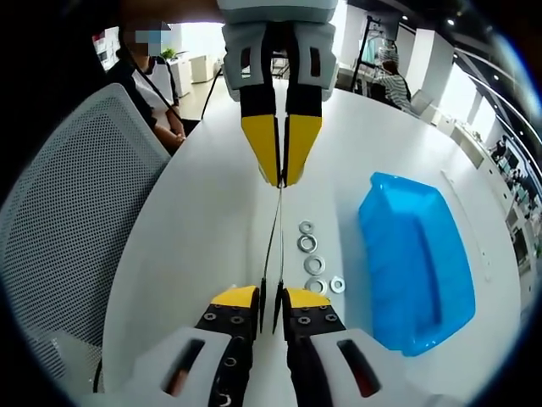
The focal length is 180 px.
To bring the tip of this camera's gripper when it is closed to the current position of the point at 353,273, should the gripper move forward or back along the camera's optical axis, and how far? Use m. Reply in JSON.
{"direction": "forward", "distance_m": 0.021}

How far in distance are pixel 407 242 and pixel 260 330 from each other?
18.5 cm

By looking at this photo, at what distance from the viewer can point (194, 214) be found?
0.574 feet

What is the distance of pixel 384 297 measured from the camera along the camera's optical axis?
112 millimetres

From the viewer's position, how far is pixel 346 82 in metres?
1.887

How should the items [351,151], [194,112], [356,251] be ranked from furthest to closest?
[194,112] > [351,151] > [356,251]

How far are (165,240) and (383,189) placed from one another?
213 mm

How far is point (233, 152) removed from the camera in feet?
0.797

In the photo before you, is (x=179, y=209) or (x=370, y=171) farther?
(x=370, y=171)

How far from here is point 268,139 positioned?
4.03 inches

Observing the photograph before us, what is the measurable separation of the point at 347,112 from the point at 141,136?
0.458 m

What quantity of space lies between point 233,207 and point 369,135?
1.076 feet

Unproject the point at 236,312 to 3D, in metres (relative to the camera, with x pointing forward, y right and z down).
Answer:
(0.073, -0.017, 0.050)

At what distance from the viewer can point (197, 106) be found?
2.102 metres

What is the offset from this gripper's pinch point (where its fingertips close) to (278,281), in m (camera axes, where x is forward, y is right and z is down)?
(0.015, 0.001, 0.000)

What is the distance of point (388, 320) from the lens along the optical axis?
9.5cm

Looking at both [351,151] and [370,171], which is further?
[351,151]

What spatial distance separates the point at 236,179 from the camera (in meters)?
0.210

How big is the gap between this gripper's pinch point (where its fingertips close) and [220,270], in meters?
0.051

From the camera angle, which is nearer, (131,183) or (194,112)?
(131,183)

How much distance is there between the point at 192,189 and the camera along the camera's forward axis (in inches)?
7.72

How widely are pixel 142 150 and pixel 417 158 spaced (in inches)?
20.90

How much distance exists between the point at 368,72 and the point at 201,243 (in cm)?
222.7

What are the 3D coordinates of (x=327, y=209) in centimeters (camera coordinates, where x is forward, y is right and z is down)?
(19.0, 6.1, 0.3)

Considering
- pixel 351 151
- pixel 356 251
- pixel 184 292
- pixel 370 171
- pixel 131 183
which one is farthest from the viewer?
pixel 351 151

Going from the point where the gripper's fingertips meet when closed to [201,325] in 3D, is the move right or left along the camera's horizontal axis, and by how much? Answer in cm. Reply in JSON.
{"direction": "left", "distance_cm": 3.3}

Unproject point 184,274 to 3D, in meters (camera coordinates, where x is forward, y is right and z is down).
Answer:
(0.136, -0.077, 0.059)
